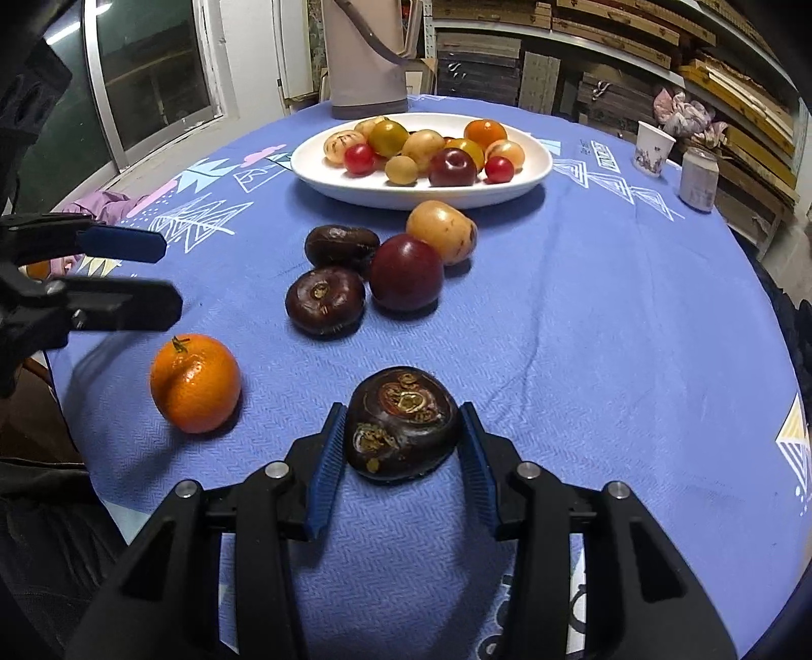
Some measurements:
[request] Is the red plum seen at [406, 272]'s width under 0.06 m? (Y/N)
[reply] Y
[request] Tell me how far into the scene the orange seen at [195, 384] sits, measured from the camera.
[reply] approximately 11 cm
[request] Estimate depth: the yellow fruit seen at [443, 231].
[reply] approximately 16 cm
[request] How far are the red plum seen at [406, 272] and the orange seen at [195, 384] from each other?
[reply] approximately 11 cm
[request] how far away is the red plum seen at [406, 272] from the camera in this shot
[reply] approximately 15 cm
